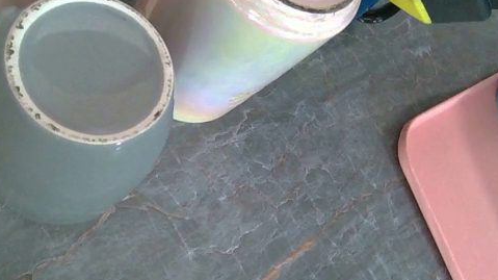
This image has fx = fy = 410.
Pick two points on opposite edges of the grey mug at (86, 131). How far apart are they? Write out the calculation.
Physical span ≈ 7.7 cm
Endpoints: (21, 10), (122, 197)
Apparent span = sqrt((122 - 21)^2 + (197 - 10)^2) = 213 px
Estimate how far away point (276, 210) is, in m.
0.267
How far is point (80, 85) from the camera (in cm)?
12.6
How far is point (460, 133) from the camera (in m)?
0.367
